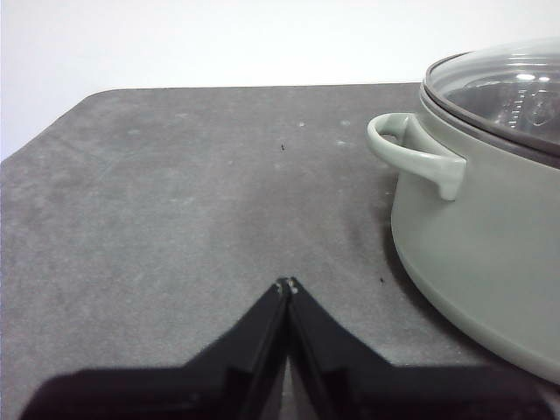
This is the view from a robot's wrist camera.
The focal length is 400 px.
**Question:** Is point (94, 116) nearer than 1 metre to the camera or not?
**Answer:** yes

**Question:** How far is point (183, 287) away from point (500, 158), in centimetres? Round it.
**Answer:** Straight line: 23 centimetres.

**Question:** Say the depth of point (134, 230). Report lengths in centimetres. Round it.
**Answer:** I'd say 37 centimetres.

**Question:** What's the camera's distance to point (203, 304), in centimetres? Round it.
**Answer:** 29 centimetres or so.

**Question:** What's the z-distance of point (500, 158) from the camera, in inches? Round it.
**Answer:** Point (500, 158) sits about 7 inches away.

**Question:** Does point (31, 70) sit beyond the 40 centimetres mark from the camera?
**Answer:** yes

